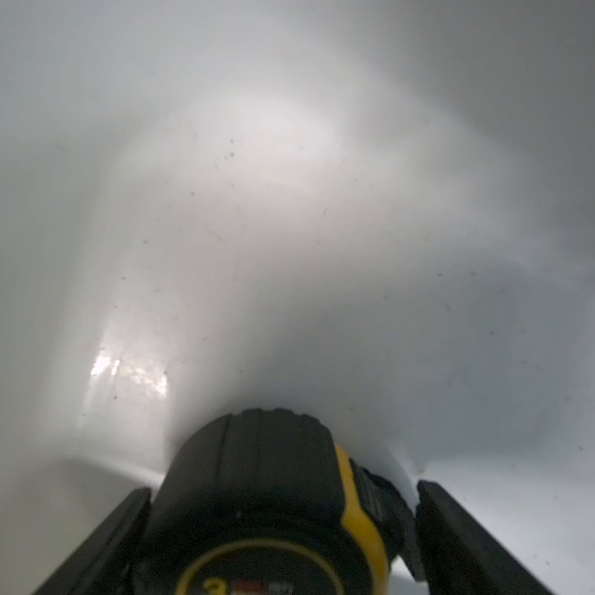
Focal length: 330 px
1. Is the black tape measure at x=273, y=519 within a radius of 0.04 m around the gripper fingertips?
yes
